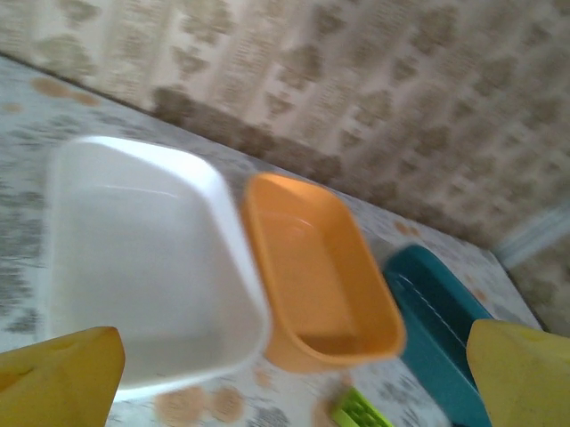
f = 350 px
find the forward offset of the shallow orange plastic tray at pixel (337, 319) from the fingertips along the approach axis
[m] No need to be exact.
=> 0.26 metres
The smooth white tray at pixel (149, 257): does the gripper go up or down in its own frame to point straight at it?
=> down
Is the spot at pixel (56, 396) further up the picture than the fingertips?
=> no
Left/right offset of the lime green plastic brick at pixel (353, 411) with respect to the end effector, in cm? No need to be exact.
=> right by 6 centimetres
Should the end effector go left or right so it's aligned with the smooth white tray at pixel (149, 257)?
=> left
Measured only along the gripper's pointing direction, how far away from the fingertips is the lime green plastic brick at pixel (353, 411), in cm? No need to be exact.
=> 15 centimetres
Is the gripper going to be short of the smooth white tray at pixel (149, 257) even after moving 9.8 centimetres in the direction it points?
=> yes
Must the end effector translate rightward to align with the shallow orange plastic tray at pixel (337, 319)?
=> yes
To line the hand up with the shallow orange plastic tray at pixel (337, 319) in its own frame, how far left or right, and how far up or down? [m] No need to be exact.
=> right by 0.06 metres, down by 0.23 metres
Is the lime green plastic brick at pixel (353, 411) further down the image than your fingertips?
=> yes
